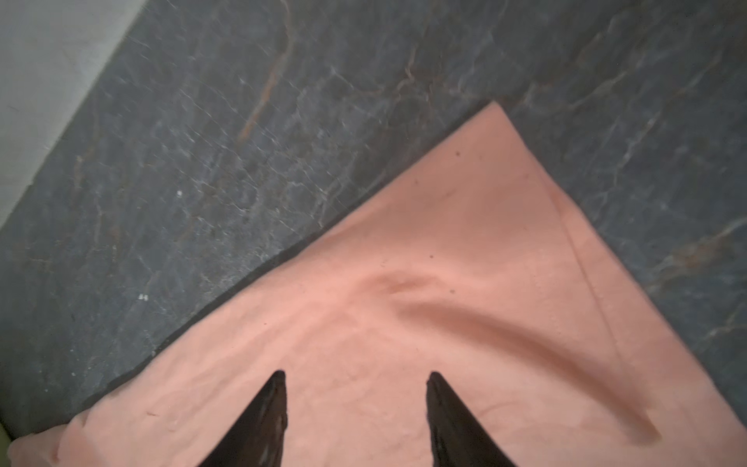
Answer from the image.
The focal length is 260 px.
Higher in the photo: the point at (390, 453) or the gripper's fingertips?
The gripper's fingertips are higher in the photo.

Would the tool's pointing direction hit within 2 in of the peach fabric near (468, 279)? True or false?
False

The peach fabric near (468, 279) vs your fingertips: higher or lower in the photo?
The peach fabric near (468, 279) is higher in the photo.

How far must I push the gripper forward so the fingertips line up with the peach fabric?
I'd say 2.5 in.

